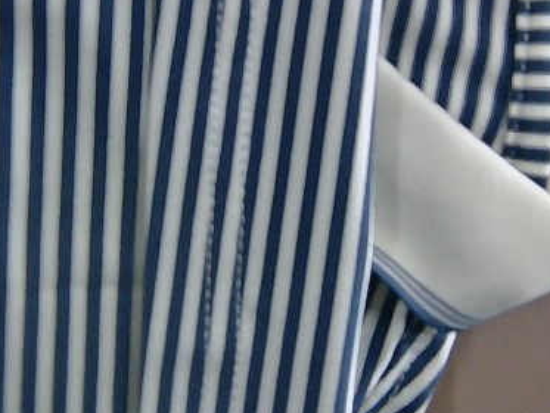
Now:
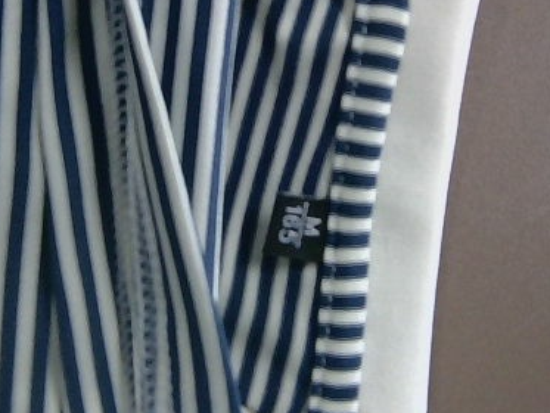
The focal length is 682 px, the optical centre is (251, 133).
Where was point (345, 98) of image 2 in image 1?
out of view
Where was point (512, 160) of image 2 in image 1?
out of view
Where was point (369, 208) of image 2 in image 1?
out of view
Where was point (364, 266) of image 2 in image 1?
out of view
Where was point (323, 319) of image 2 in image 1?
[521, 25]
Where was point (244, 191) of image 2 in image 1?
out of view
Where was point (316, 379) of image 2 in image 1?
[516, 85]
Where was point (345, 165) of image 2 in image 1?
out of view
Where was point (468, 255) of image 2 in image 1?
out of view
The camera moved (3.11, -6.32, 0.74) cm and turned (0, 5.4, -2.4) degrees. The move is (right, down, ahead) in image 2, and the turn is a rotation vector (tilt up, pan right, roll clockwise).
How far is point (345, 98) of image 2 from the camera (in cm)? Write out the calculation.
In image 1: out of view, so can't triangulate
Estimated depth ≈ 14.8 cm
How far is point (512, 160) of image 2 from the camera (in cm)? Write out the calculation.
In image 1: out of view, so can't triangulate
Estimated depth ≈ 17.2 cm
